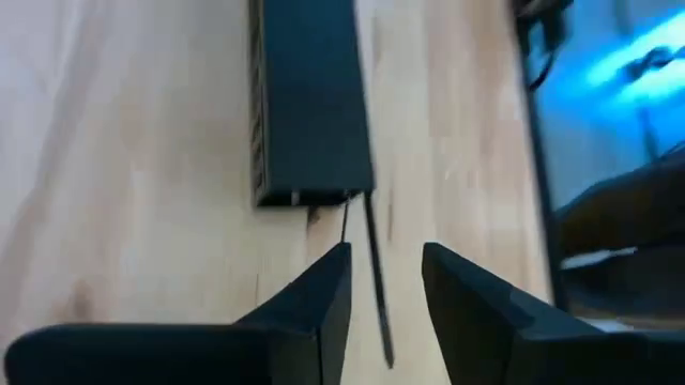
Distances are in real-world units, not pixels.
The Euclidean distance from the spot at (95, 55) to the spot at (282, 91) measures 4 in.
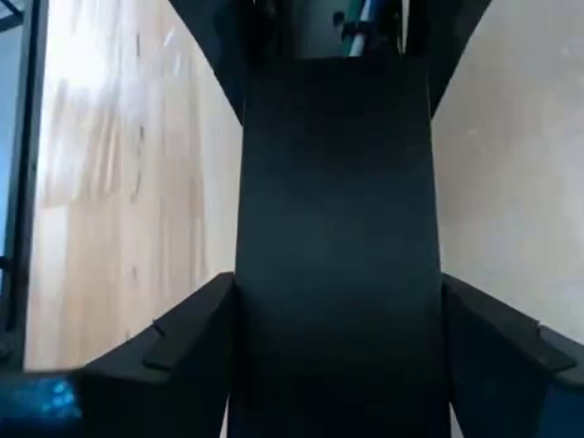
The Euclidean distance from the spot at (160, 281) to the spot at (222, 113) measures 3 in.
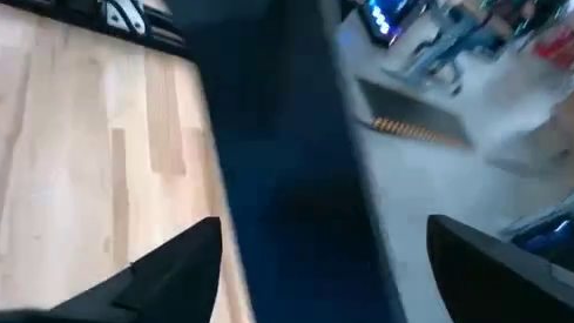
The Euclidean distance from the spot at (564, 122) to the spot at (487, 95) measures 30 in.
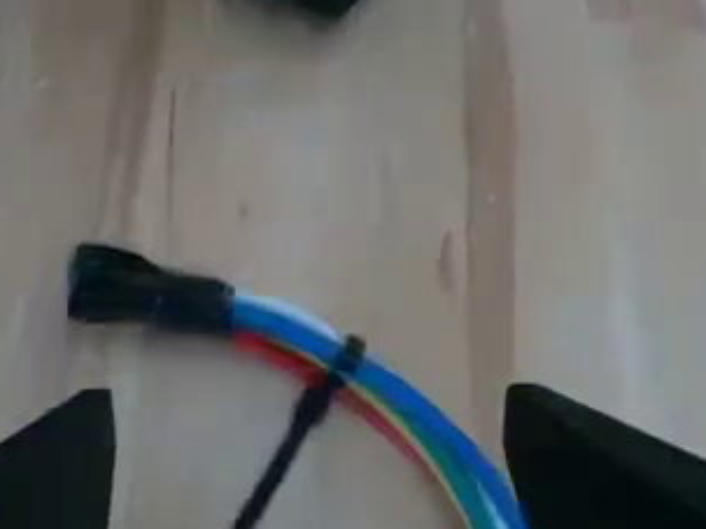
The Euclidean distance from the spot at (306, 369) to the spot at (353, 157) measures 3 in.
